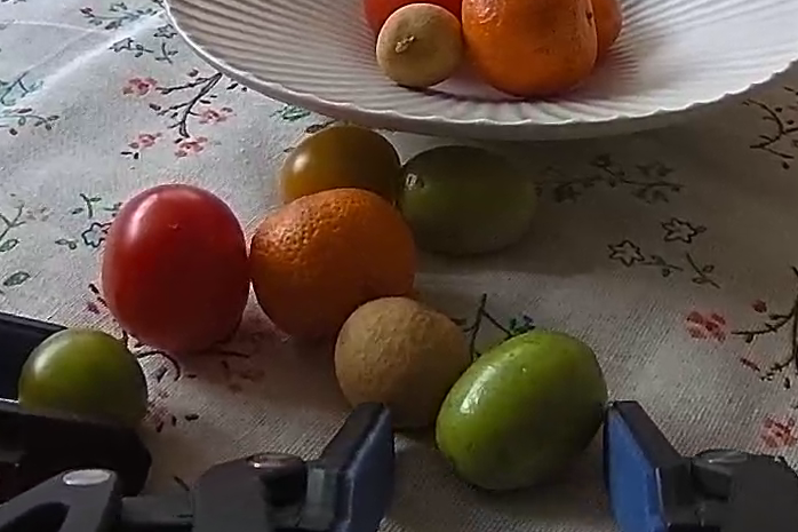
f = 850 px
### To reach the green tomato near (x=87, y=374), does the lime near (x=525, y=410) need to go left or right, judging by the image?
left

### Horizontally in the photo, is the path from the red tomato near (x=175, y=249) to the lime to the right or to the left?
right

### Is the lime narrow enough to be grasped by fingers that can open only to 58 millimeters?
Yes.

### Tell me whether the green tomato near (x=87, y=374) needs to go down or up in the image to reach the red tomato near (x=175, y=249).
up

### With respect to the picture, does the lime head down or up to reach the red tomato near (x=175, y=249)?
up

